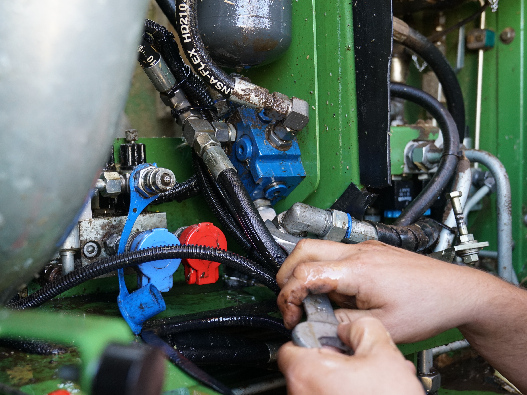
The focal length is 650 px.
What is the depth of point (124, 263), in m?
0.588
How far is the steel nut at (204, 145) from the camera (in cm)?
65.2
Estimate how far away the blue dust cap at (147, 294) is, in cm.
63.2
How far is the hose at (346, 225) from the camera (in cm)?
66.5
